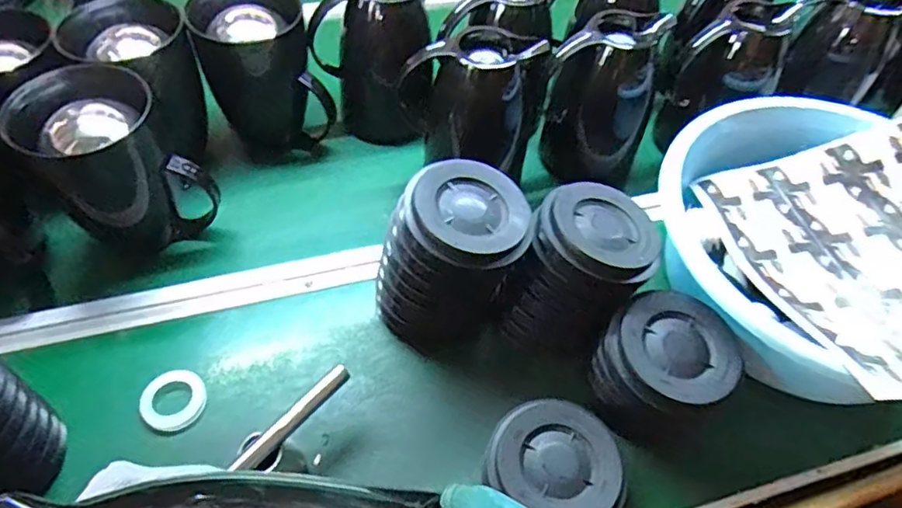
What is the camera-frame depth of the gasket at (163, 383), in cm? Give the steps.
Opposite edges: (138, 401), (207, 401)
Real size across the view ≈ 6.6 cm
Apparent size = 207 − 138 = 69 px
Focal length ≈ 590 px
Distance = focal length × real size ÷ apparent size = 590 × 6.6 ÷ 69 = 56.4 cm
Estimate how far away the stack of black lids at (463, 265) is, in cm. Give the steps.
Opposite edges: (448, 159), (448, 345)
Real size across the view ≈ 18.8 cm
Apparent size = 345 − 159 = 186 px
Distance = focal length × real size ÷ apparent size = 590 × 18.8 ÷ 186 = 59.6 cm
